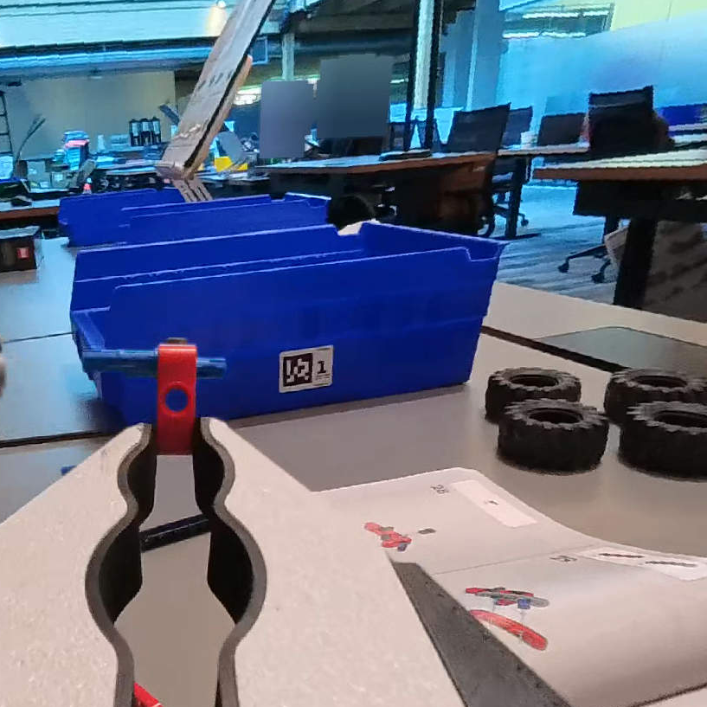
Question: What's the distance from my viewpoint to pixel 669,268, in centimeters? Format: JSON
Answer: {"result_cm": 279.5}

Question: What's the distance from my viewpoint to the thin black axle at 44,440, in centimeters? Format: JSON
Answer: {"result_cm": 44.6}

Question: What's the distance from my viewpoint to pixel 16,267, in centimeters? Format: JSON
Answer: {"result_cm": 122.7}

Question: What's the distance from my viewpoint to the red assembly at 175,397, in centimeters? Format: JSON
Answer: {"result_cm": 14.2}

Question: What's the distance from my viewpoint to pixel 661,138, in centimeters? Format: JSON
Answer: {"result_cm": 457.0}

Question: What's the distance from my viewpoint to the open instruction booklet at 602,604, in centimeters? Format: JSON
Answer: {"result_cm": 25.5}

